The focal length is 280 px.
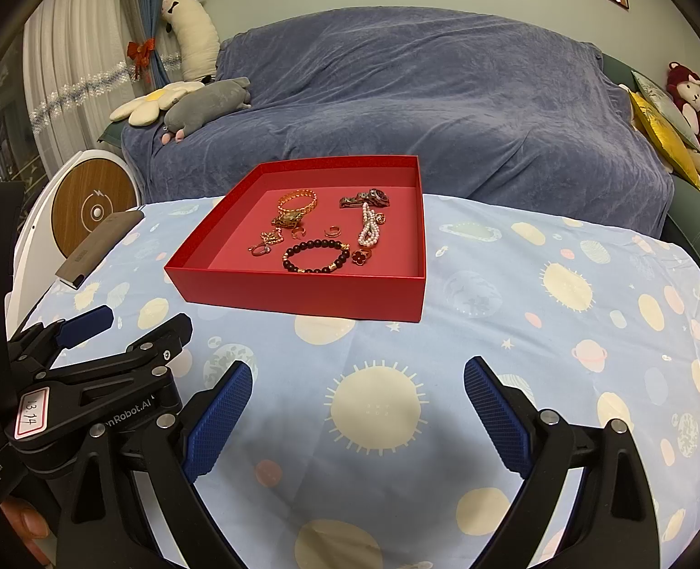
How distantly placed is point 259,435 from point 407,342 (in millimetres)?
130

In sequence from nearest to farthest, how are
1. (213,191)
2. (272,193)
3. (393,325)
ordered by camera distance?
1. (393,325)
2. (272,193)
3. (213,191)

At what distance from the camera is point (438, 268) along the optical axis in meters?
0.26

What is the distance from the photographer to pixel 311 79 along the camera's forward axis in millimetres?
968

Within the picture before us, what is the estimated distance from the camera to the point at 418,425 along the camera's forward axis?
6.45 inches

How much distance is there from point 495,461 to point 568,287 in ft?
0.64

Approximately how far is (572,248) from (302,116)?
88.2cm

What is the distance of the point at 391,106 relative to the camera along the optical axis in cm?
75.7

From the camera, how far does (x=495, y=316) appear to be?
21.5 cm

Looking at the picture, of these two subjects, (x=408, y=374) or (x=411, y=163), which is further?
(x=411, y=163)

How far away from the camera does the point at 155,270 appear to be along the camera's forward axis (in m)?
0.31

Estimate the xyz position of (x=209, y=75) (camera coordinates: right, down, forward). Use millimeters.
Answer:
(-866, -1267, 1190)

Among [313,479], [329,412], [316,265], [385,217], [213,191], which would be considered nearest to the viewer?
[313,479]

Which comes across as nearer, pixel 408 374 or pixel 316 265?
pixel 408 374

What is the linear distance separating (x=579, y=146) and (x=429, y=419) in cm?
90.0

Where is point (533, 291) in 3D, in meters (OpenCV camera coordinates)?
(0.176, 0.007, 0.228)

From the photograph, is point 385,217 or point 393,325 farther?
point 385,217

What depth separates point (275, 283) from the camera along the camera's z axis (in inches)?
8.43

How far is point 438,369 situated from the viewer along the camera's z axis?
19.1cm

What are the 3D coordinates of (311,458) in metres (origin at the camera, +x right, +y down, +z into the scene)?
(-0.025, 0.112, 0.155)

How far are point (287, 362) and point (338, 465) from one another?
0.09 meters

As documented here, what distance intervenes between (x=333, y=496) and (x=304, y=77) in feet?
4.42

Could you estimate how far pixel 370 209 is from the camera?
347 millimetres
